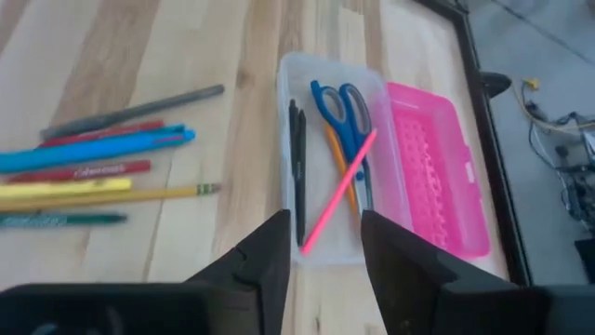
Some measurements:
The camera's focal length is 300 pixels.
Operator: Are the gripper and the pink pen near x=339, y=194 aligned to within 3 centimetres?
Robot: Nope.
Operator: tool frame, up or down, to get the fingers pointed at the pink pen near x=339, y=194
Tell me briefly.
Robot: The gripper should go down.
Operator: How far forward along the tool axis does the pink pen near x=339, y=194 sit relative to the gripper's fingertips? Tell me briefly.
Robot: Around 18.0 centimetres to go.
